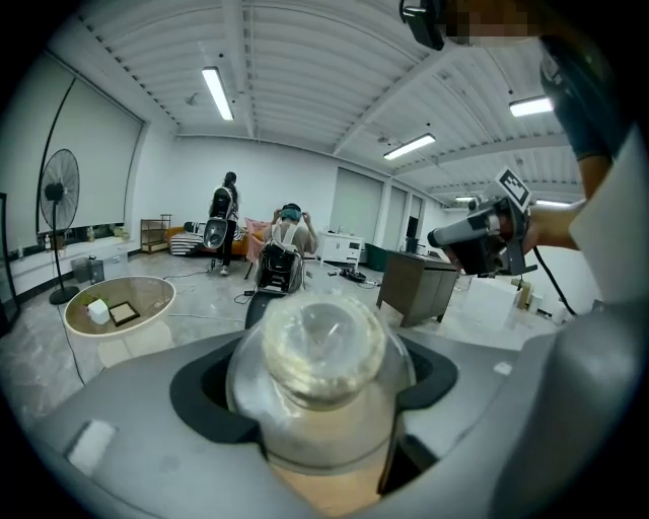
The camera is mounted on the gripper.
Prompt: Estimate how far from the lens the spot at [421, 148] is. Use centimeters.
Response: I'd say 253.3 cm.

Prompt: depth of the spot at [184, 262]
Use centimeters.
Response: Depth: 214.1 cm.

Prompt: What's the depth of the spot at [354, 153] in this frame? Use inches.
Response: About 137.4 in from the camera.

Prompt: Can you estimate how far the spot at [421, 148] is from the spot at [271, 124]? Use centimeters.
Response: I get 322.7 cm.

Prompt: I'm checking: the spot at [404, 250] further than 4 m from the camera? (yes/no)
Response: No.

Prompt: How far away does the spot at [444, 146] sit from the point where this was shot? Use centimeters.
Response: Estimated at 216.7 cm.

